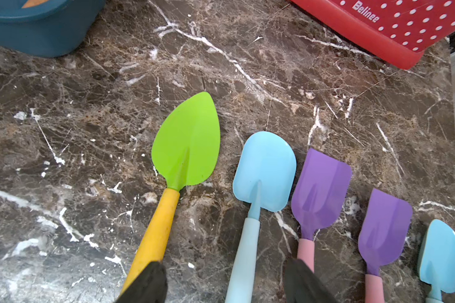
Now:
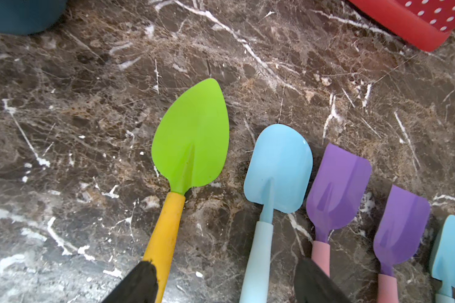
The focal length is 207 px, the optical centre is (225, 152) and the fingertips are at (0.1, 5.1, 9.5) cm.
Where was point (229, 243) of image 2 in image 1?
[219, 238]
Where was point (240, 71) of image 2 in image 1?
[231, 86]
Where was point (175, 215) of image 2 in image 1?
[170, 210]
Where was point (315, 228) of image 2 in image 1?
[301, 227]
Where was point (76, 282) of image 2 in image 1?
[80, 266]
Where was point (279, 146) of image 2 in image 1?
[265, 151]
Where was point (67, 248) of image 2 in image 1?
[74, 236]
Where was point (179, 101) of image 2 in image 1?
[177, 111]
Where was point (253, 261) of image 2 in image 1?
[240, 256]
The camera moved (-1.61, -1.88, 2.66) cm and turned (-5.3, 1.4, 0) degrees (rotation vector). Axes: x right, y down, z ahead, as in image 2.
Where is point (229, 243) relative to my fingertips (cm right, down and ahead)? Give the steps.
In image 1: (219, 238)
Lens distortion: small
Corrected for the turn = (219, 238) rotated by (5.3, -1.4, 0) degrees = (214, 216)
Shift in y = 216 - 243 = -27 px
Pixels from centre = 216 - 152 = 64 px
Depth = (focal length * move down - pixels from centre * move ahead) / shift = (207 * (-1.88) - 64 * 2.66) / (-27) = (-389.16 - 170.24) / (-27) = -559.4 / (-27) = 20.7 cm
Right of the camera: about 0.3 cm
Down from the camera: about 8.4 cm
Offset = (right, down, depth) - fingertips = (0.3, 8.4, 20.7) - (0.1, 5.1, 9.5) = (0.2, 3.3, 11.2) cm
Between the fingers? no
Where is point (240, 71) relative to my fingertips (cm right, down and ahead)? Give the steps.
In image 1: (231, 86)
Lens distortion: small
Corrected for the turn = (231, 86) rotated by (5.3, -1.4, 0) degrees = (226, 64)
Shift in x = 226 - 240 = -14 px
Pixels from centre = 226 - 225 = 1 px
Depth = (focal length * move right - pixels from centre * move ahead) / shift = (207 * (-1.61) - 1 * 2.66) / (-14) = (-333.27 - 2.66) / (-14) = -335.93 / (-14) = 24.0 cm
Right of the camera: about 1.6 cm
Down from the camera: about -8.8 cm
Offset = (right, down, depth) - fingertips = (1.6, -8.8, 24.0) - (0.1, 5.1, 9.5) = (1.5, -13.9, 14.5) cm
Between the fingers? no
